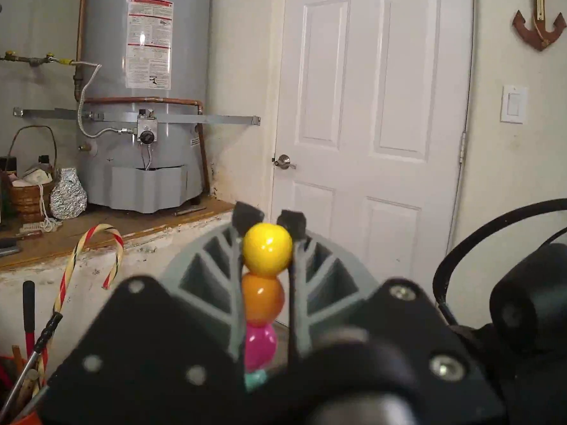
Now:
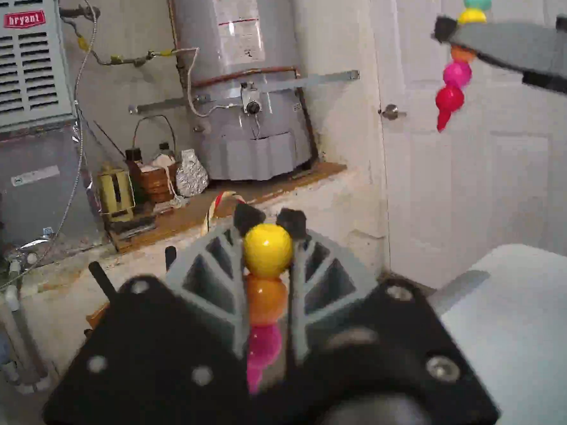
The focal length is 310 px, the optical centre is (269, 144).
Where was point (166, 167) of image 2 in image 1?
[40, 185]
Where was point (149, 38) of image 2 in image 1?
[52, 39]
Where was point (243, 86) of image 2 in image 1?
[142, 112]
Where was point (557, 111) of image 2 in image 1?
[428, 188]
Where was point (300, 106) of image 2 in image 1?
[198, 142]
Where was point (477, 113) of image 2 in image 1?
[359, 177]
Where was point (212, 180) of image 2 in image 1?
[90, 204]
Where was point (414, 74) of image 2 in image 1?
[308, 131]
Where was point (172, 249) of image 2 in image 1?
[30, 281]
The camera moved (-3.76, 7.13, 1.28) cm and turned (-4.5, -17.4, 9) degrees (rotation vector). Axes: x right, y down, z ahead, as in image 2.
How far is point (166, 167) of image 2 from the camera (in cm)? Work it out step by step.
Match in image 1: (40, 185)
Lens distortion: too large to triangulate
Depth by eye ~ 131.7 cm
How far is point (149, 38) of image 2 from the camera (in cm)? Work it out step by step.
Match in image 1: (52, 39)
Lens distortion: too large to triangulate
Depth by eye ~ 168.6 cm
